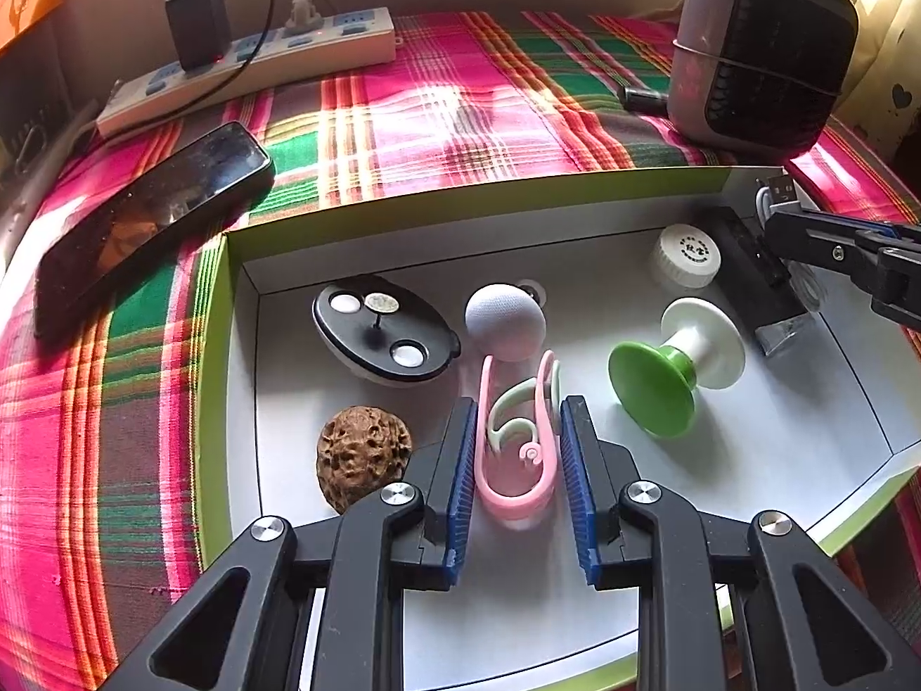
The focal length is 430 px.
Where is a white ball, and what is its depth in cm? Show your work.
Pixel: (505, 314)
Opposite edges: (464, 322), (545, 322)
Size in pixels = 545 − 464 = 81 px
Physical size ≈ 2.4 cm
Depth = focal length × physical size / size in pixels = 430 × 2.4 / 81 = 12.7 cm
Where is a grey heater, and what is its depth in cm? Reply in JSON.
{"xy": [764, 47], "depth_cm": 17.8}
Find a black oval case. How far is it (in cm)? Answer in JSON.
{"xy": [384, 339], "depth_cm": 12.1}
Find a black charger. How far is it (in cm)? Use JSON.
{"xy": [198, 22], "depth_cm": 20.0}
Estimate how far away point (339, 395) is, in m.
0.128
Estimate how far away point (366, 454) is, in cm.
9.5
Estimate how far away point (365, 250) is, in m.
0.144
